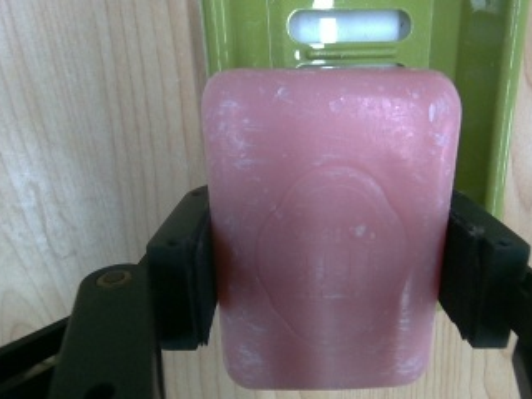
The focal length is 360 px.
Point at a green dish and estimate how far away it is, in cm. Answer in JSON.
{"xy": [463, 37], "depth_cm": 11.9}
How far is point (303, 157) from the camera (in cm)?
6.1
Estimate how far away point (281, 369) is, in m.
0.075
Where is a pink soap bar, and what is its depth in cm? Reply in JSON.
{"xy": [330, 140], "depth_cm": 6.1}
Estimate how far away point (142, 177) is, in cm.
13.5
